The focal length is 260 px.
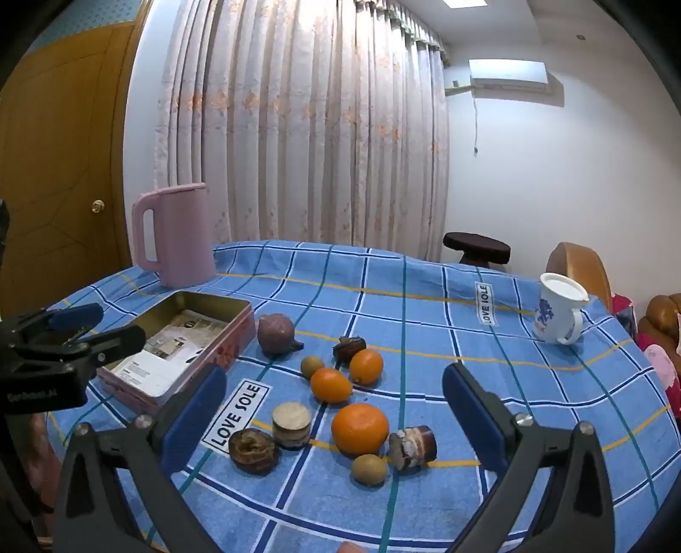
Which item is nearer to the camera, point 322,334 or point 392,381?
point 392,381

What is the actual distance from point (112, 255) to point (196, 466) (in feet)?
3.838

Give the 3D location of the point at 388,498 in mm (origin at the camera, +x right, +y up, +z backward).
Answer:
(42, -156, -147)

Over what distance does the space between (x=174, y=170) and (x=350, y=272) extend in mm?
898

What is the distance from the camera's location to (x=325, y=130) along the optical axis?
130.7cm

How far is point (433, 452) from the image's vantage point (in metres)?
0.164

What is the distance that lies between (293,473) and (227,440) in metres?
0.069

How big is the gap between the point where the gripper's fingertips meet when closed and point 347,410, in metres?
0.096

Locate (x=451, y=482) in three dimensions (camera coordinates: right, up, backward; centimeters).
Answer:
(9.7, -15.5, -15.3)

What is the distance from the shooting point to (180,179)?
0.890m

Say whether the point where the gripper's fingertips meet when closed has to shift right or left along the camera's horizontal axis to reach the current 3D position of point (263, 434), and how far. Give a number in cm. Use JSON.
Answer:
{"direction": "left", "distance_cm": 5.8}

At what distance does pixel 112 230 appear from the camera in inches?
32.69

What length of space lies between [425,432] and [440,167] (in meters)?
2.578

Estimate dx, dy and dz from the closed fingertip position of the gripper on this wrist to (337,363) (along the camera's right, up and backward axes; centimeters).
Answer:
(0.5, -4.9, -17.6)

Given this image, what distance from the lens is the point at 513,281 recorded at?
0.427m

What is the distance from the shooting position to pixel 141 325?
0.971 feet

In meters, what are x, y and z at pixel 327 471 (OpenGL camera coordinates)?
(-0.004, -0.144, -0.172)

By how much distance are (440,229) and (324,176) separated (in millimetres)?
1538

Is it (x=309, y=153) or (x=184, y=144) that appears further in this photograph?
(x=309, y=153)

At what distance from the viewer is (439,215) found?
2.376 metres

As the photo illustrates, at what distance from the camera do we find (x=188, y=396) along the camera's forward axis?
0.259 ft

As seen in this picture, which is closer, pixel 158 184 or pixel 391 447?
pixel 391 447

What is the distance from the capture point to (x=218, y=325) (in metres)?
0.368

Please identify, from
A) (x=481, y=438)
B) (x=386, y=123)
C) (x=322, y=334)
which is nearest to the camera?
(x=481, y=438)

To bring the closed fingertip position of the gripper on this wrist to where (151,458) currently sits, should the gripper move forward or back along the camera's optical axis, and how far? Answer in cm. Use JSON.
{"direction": "back", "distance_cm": 8.2}

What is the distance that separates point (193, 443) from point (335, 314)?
0.343 meters

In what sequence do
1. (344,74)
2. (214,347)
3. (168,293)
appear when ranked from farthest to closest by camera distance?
(344,74) → (168,293) → (214,347)
